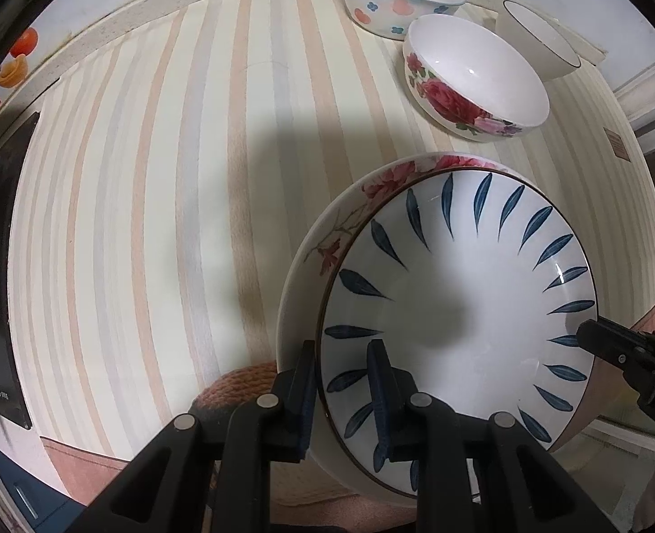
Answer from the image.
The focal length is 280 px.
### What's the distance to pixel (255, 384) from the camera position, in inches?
Its depth is about 5.3 inches.

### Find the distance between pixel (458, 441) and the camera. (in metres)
Estimated at 0.052 metres.

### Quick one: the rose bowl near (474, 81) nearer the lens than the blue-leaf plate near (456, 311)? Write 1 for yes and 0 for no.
0

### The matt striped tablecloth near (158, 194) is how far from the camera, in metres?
Roughly 0.154 metres from the viewpoint.

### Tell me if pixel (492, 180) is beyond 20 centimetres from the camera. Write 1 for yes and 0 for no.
0

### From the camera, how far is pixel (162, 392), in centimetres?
Approximately 13.8 centimetres.

